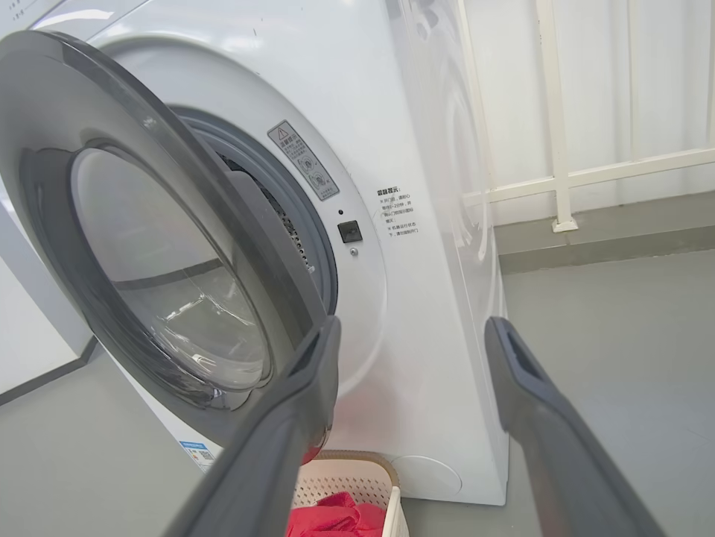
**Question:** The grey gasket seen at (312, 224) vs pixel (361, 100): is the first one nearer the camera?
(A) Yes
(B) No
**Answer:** (B) No

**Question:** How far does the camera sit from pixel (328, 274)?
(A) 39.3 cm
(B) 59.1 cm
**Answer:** (A) 39.3 cm

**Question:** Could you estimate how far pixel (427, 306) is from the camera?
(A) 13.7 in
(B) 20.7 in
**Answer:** (A) 13.7 in

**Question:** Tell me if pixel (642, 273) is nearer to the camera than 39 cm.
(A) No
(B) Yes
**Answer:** (A) No

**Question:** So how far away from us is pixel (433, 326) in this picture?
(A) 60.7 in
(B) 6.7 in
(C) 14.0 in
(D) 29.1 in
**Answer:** (C) 14.0 in

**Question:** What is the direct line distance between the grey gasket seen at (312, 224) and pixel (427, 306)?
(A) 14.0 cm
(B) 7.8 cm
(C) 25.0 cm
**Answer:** (A) 14.0 cm

